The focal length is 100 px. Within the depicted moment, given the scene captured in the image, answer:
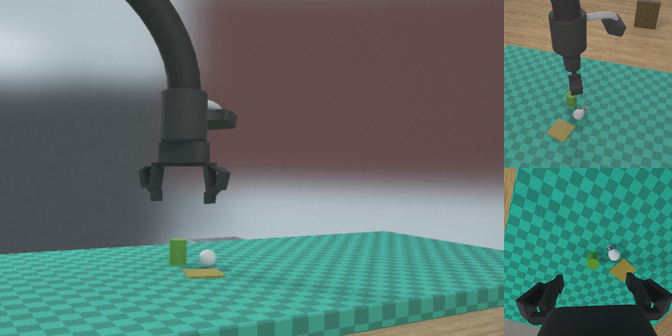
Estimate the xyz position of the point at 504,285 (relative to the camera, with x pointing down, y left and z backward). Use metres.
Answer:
(0.090, 0.224, -0.280)

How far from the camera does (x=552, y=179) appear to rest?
0.611ft

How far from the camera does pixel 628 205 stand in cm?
19.5

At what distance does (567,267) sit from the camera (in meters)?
0.253

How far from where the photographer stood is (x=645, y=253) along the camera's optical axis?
231mm

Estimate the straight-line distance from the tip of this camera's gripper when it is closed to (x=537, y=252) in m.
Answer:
0.166

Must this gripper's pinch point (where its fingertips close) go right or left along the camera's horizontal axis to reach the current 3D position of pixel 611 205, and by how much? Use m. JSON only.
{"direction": "right", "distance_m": 0.038}

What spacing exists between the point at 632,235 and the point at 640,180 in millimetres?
107

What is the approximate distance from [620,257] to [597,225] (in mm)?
98

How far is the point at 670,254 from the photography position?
23.0 cm

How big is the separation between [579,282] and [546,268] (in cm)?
9.5

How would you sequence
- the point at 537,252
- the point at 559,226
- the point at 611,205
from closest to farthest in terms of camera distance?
the point at 611,205
the point at 559,226
the point at 537,252

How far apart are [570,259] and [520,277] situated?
0.476 feet

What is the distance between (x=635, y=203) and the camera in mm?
193

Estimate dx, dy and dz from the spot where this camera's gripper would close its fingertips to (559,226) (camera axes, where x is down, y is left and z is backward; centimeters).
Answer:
(-9.7, 7.2, -6.9)

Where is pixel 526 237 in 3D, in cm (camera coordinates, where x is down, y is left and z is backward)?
(-3.3, 13.6, -22.9)

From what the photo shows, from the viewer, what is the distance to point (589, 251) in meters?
0.236

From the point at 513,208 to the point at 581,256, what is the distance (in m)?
0.169

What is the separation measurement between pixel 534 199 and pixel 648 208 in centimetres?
23.5

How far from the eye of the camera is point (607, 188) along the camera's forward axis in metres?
0.187

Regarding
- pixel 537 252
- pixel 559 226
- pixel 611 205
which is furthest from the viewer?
pixel 537 252

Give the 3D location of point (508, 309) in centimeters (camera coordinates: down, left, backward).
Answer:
(17.4, 23.8, -31.3)

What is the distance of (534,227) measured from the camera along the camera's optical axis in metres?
0.220

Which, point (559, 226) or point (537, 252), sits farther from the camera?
point (537, 252)

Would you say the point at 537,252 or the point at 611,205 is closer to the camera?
the point at 611,205
